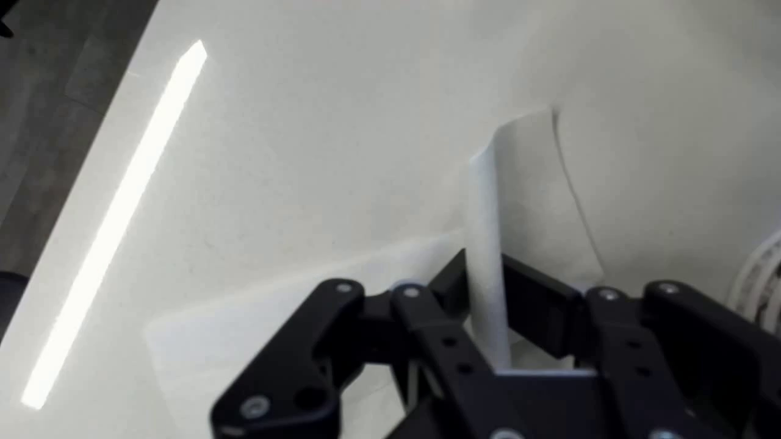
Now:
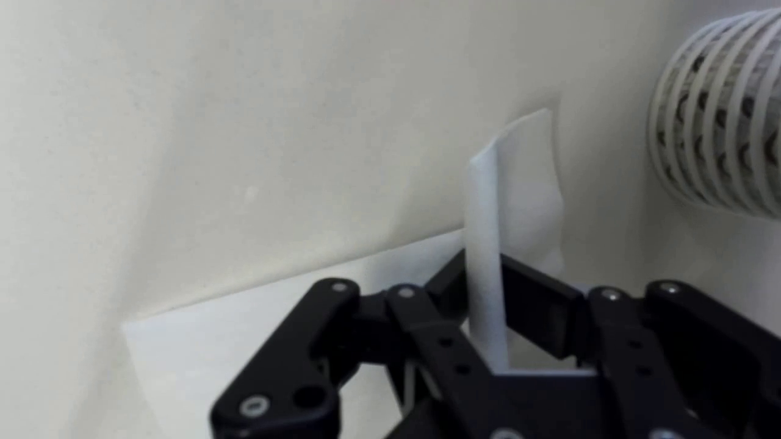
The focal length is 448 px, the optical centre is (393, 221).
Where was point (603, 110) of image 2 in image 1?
hidden
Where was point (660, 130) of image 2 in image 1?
hidden
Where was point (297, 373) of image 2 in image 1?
on the gripper
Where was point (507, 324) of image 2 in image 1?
on the gripper
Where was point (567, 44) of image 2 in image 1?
[613, 228]
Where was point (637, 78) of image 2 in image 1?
[706, 267]
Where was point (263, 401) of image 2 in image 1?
on the gripper
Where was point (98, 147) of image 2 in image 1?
[154, 301]
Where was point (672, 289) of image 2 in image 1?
on the gripper
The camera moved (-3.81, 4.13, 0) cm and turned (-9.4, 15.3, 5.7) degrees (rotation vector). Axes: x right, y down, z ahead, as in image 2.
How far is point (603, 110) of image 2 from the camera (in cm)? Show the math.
Match in image 1: hidden, so can't triangulate
Depth by eye ≈ 20.0 cm
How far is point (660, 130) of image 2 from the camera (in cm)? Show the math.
Match in image 1: hidden, so can't triangulate
Depth by eye ≈ 20.2 cm
